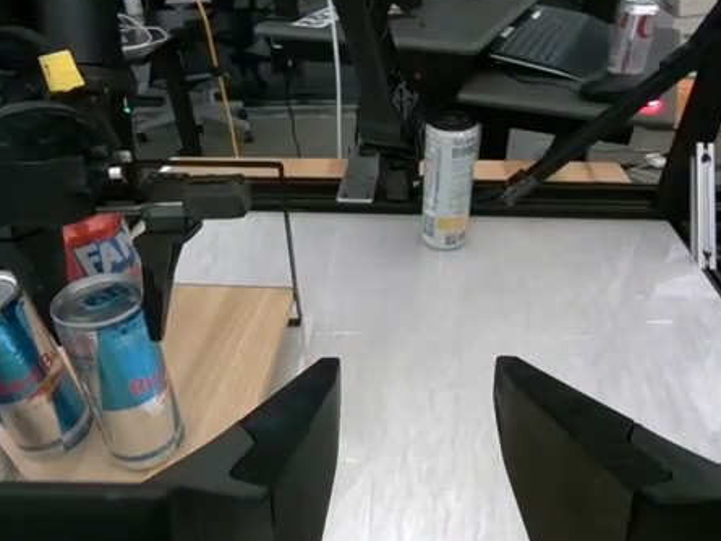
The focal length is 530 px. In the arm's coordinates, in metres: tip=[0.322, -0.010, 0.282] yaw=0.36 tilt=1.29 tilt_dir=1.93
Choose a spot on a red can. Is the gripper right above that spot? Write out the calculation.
Red can: pixel (96, 238)
Where the gripper would land: below the image
Gap right in the image ~ -0.220 m
Gap up in the image ~ 0.272 m
Image right, in the arm's axes = (cos(yaw), sin(yaw)) = (cos(0.36), sin(0.36)) = (0.936, 0.352)
Image up, in the arm's axes = (-sin(yaw), cos(yaw)) = (-0.352, 0.936)
Move = gap right * image right + gap up * image up = -0.220 * (0.936, 0.352) + 0.272 * (-0.352, 0.936) = (-0.302, 0.177) m
Target = tip + move = (0.322, -0.010) + (-0.302, 0.177) = (0.020, 0.167) m
Distance to move = sqrt((-0.302)**2 + 0.177**2) = 0.350 m
Lined up (within 0.02 m)? 0.350 >= 0.02, so no
